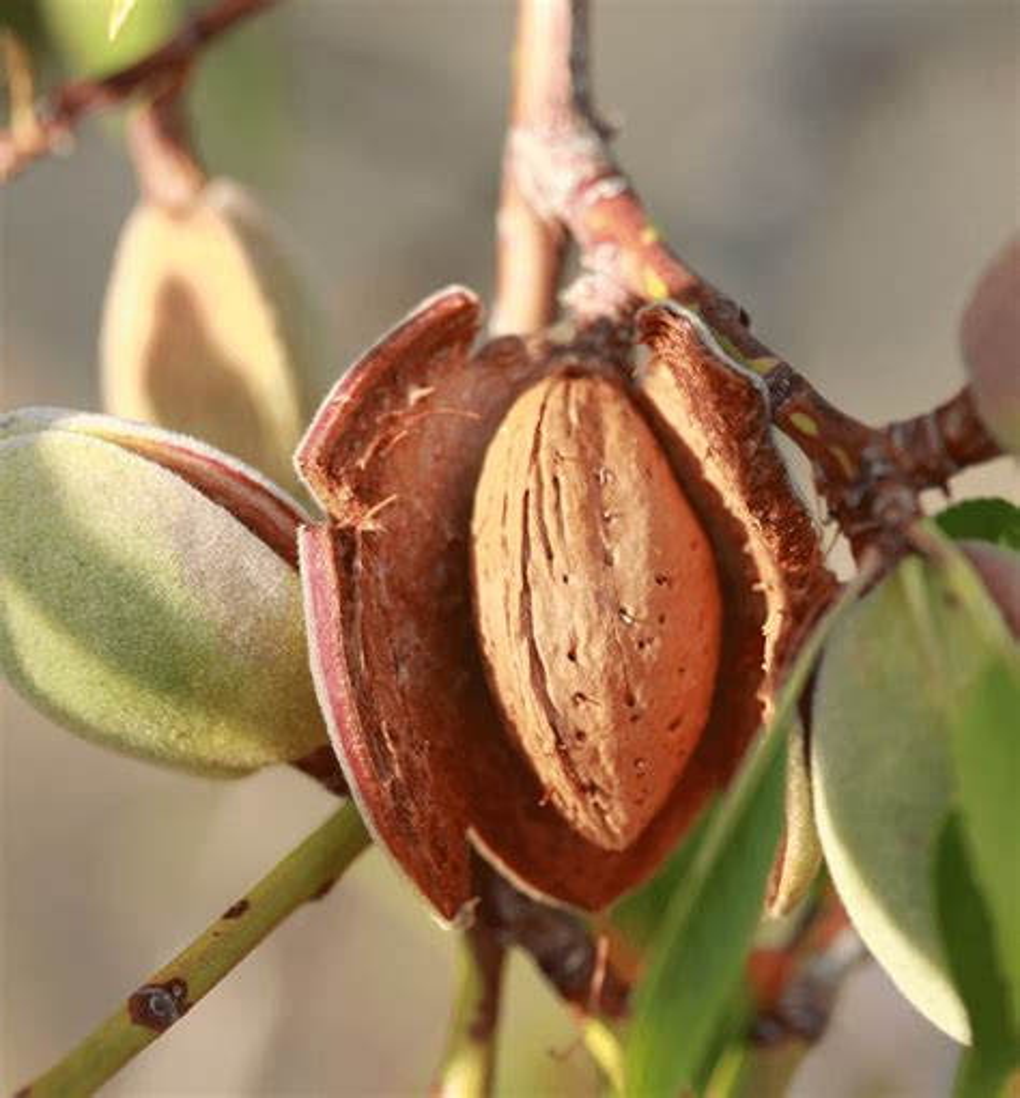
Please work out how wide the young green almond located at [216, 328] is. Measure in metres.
0.021m
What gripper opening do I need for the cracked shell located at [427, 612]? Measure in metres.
0.043m
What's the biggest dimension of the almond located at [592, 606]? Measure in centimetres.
3.2cm
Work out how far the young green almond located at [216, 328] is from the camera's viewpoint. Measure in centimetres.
26.1cm
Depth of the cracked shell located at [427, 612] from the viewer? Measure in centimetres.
19.6cm
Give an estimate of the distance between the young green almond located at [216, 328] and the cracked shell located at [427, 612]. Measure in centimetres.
7.2cm
